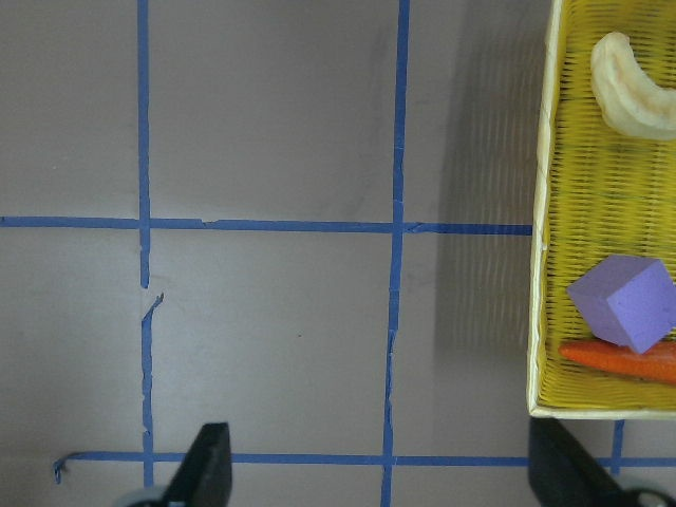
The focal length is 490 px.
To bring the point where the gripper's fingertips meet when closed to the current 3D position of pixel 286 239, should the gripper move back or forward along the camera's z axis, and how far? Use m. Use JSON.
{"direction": "forward", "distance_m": 0.315}

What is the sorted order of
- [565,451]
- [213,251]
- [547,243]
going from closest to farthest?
[565,451]
[547,243]
[213,251]

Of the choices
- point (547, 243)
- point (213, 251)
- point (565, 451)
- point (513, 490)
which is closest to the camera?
point (565, 451)

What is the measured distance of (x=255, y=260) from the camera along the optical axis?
0.48m

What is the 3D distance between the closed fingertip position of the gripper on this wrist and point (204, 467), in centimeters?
6.1

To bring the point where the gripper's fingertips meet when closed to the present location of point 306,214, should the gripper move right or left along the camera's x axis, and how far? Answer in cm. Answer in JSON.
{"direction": "left", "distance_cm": 4.4}

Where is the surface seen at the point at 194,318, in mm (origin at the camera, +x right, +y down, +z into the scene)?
(-142, 62, 483)

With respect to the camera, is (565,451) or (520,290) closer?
(565,451)

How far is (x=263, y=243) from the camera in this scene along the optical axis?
476 mm

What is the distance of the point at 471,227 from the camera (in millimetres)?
477

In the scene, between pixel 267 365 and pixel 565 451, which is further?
pixel 267 365

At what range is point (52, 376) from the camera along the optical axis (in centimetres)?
48.9

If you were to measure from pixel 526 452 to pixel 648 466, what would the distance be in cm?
12.9

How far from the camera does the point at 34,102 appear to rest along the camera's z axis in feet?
1.50

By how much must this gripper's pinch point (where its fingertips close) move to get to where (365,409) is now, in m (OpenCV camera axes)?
(0.015, 0.098, 0.335)

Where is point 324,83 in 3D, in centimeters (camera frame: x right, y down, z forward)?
(-1.4, -16.1, 45.9)

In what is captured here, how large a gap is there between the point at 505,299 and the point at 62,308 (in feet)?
1.43

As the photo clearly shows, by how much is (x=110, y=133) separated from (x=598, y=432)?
567 millimetres

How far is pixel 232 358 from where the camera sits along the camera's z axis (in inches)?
19.23

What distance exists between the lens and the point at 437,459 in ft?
1.65

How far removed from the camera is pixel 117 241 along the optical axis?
1.555 ft

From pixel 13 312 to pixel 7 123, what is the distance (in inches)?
7.18

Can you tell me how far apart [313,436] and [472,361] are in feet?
0.58

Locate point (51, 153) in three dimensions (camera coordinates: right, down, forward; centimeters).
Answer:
(-27.3, -9.6, 46.4)

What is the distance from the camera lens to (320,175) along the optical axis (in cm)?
46.9

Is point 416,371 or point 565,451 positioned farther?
point 416,371
